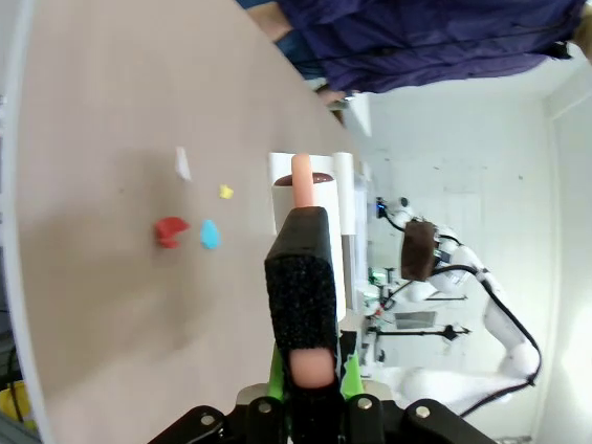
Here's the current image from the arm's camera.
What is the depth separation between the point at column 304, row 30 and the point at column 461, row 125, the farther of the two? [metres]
3.21
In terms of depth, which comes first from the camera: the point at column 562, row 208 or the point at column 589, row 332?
point at column 589, row 332
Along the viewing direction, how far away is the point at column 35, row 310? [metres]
0.15
